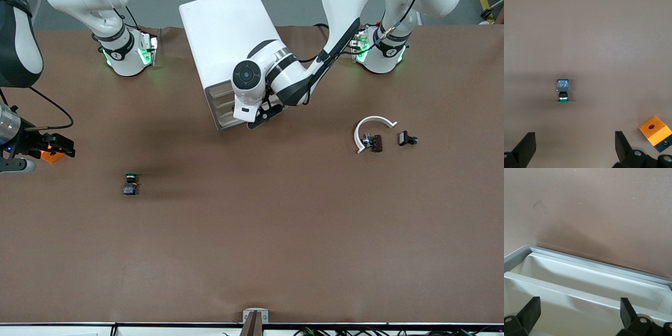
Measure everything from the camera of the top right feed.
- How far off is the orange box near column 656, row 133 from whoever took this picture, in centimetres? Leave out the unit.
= 41.8
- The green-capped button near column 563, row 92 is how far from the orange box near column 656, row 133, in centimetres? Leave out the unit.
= 31.7
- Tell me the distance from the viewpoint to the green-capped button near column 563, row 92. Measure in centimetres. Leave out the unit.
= 44.6
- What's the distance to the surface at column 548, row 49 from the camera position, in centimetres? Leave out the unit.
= 44.3
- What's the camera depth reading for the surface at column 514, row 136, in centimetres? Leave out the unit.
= 49.9
